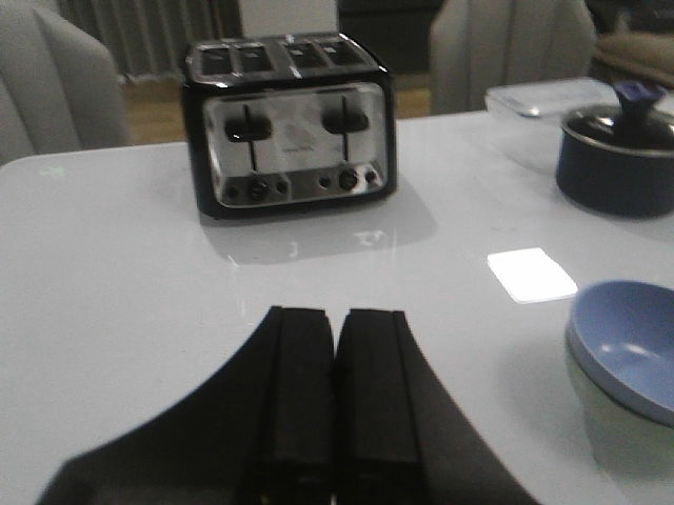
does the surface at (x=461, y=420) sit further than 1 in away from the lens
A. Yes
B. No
A.
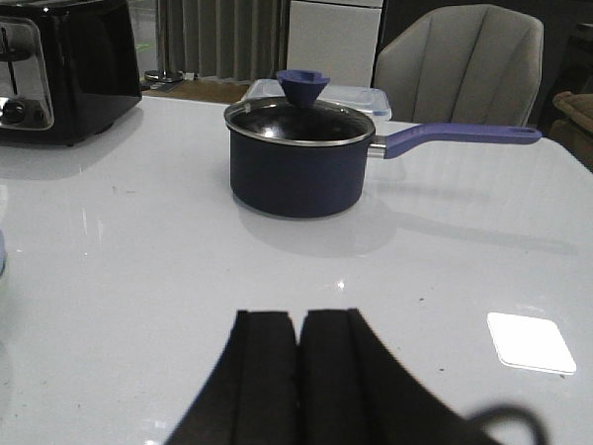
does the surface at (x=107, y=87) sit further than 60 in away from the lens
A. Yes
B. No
B.
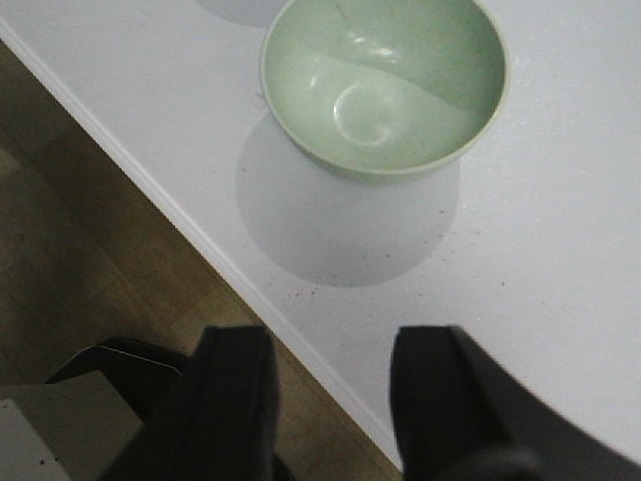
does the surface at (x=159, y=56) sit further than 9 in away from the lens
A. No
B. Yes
B.
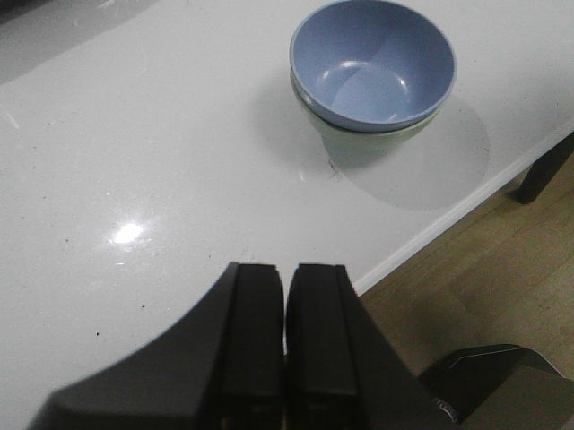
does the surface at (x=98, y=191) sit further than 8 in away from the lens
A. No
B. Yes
B.
